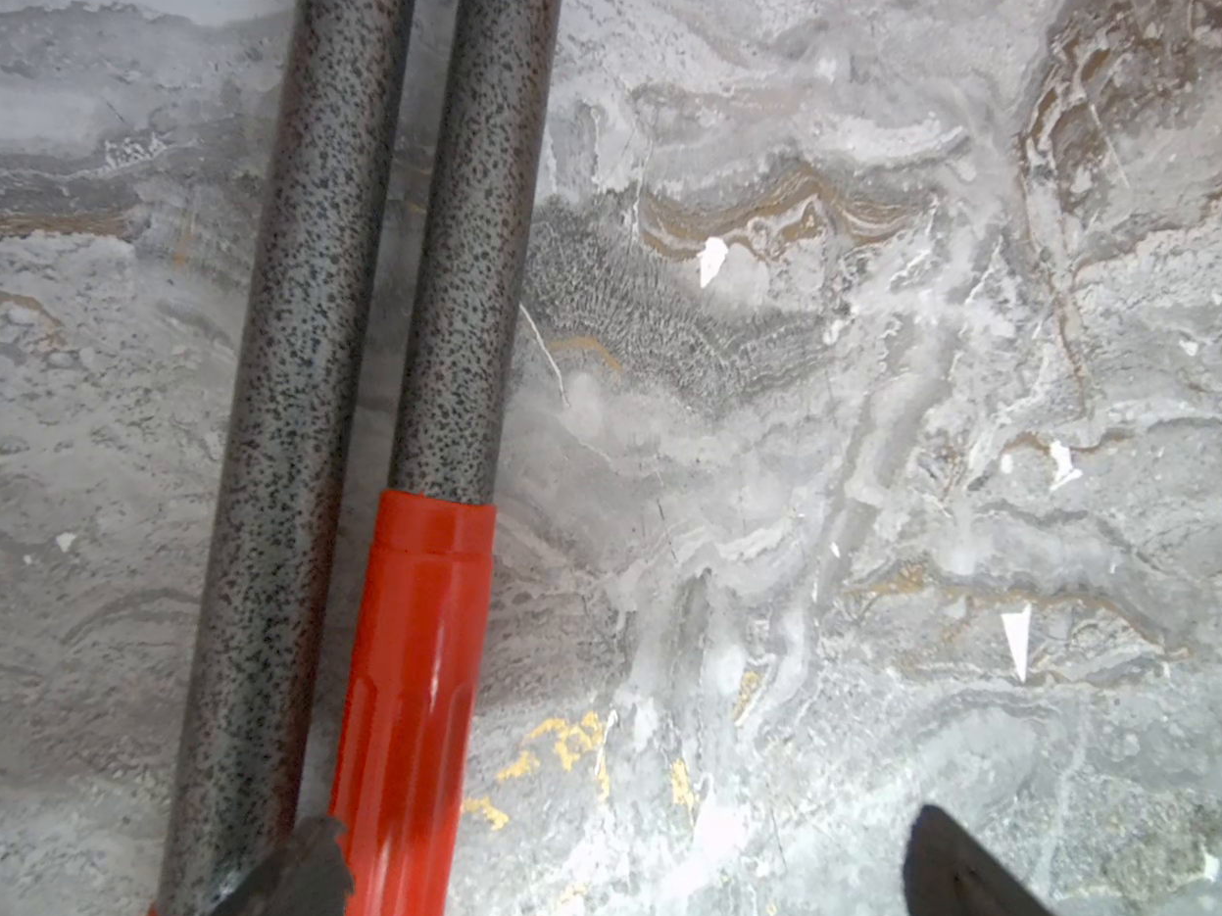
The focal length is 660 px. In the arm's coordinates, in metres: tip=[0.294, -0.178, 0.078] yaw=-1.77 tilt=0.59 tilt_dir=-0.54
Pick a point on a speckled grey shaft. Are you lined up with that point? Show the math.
Speckled grey shaft: pixel (447, 437)
Going straight down, the gripper lands at: (566, 711)
Gap right in the image ≈ -0.028 m
Gap up in the image ≈ 0.058 m
Image right, in the arm's axes = (cos(yaw), sin(yaw)) = (cos(-1.77), sin(-1.77)) = (-0.198, -0.980)
Image up, in the arm's axes = (-sin(yaw), cos(yaw)) = (0.980, -0.198)
Move = gap right × image right + gap up × image up = -0.028 × (-0.198, -0.980) + 0.058 × (0.980, -0.198) = (0.062, 0.016) m
New position = tip + move = (0.294, -0.178) + (0.062, 0.016) = (0.356, -0.162) m
Length of the move = √(0.062² + 0.016²) = 0.064 m
Lined up (within 0.02 m)? 0.064 ≥ 0.02, so no
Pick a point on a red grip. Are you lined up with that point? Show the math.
Red grip: pixel (427, 576)
Going straight down, the gripper lands at: (566, 711)
Gap right in the image ≈ -0.031 m
Gap up in the image ≈ 0.032 m
Image right, in the arm's axes = (cos(yaw), sin(yaw)) = (cos(-1.77), sin(-1.77)) = (-0.198, -0.980)
Image up, in the arm's axes = (-sin(yaw), cos(yaw)) = (0.980, -0.198)
Move = gap right × image right + gap up × image up = -0.031 × (-0.198, -0.980) + 0.032 × (0.980, -0.198) = (0.037, 0.024) m
New position = tip + move = (0.294, -0.178) + (0.037, 0.024) = (0.331, -0.154) m
Length of the move = √(0.037² + 0.024²) = 0.044 m
Lined up (within 0.02 m)? 0.044 ≥ 0.02, so no
